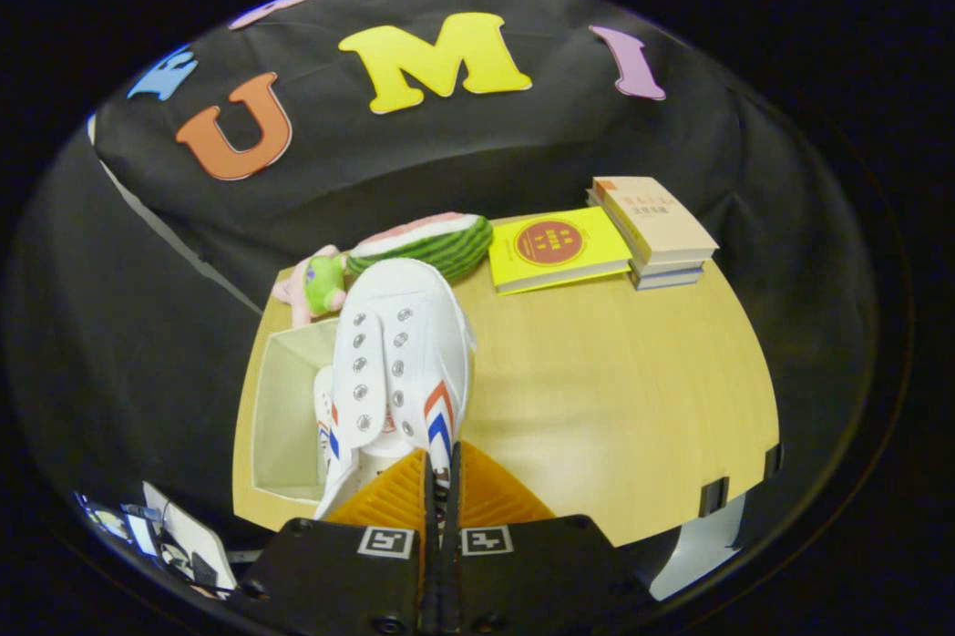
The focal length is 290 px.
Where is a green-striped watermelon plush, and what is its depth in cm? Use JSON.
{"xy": [443, 240], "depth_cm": 49.9}
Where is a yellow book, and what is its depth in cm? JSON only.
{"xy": [564, 246], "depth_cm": 51.7}
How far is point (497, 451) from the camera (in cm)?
38.8
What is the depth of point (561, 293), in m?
0.532
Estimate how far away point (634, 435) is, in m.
0.341
